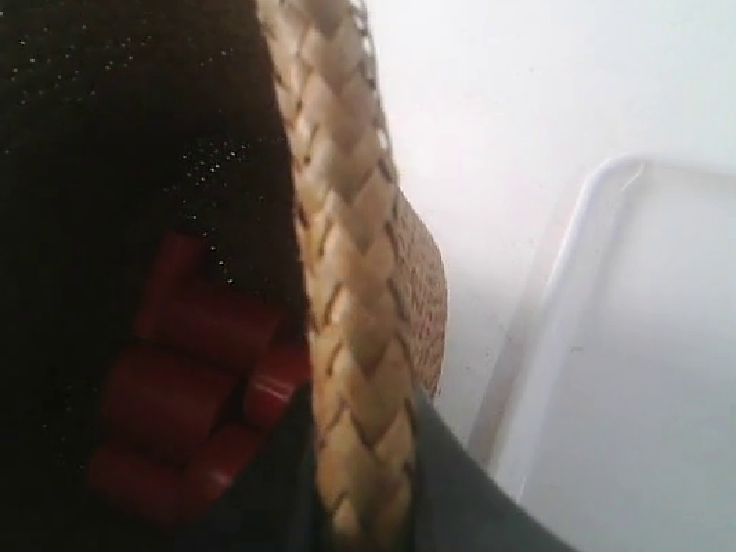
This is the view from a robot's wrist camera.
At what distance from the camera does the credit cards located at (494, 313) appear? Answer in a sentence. I don't see any credit cards in this image.
